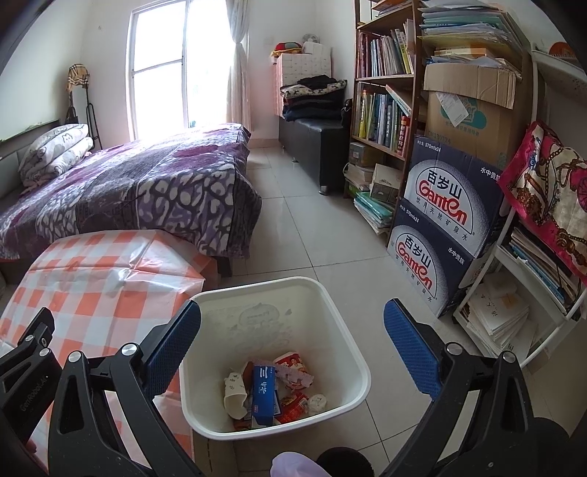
Of the pair the floor @ <293, 235> and the blue box @ <264, 390>, the one farther out is the floor.
Of the white cup @ <234, 394> and the bin @ <312, 339>, the camera is farther from the bin.
A straight line from the bin @ <312, 339> to the floor @ <293, 235> would be 58 centimeters long.
Along the camera's viewing axis, the point at <128, 146> is 127 centimeters out.
From the look of it, the point at <171, 141> is 107 centimeters from the camera.
